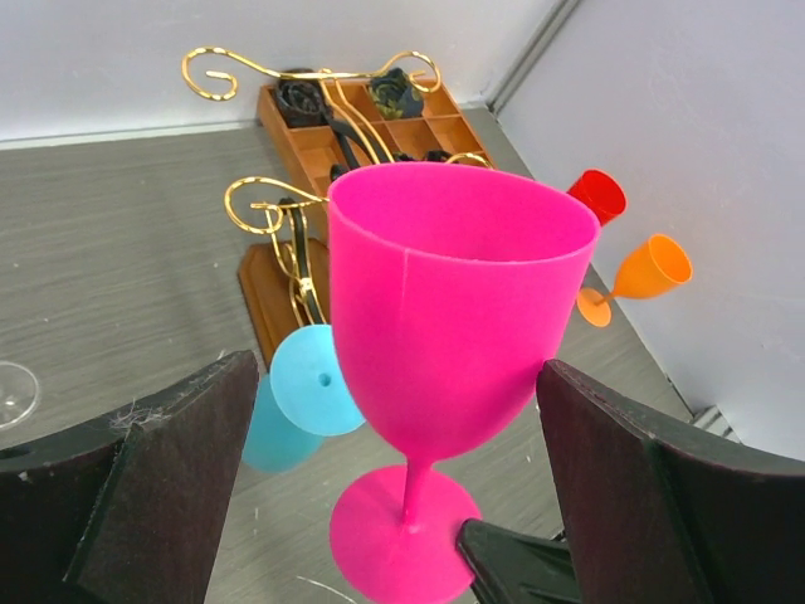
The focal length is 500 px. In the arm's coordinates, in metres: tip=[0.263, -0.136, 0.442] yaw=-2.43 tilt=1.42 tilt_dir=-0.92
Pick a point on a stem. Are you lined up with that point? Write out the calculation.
Stem: pixel (411, 506)
Going straight down, the gripper lands at: (395, 360)
Gap right in the picture ≈ 0.044 m
Gap up in the picture ≈ -0.027 m
Picture right, in the arm's axes = (cos(yaw), sin(yaw)) = (cos(-2.43), sin(-2.43)) = (-0.757, -0.653)
Picture up, in the arm's axes = (-sin(yaw), cos(yaw)) = (0.653, -0.757)
Move = gap right × picture right + gap up × picture up = 0.044 × (-0.757, -0.653) + (-0.027) × (0.653, -0.757) = (-0.051, -0.008) m
Target = tip + move = (0.263, -0.136) + (-0.051, -0.008) = (0.212, -0.144) m
Distance to move = √((-0.051)² + (-0.008)²) = 0.052 m
Lined up (within 0.02 m)? 0.052 ≥ 0.02, so no
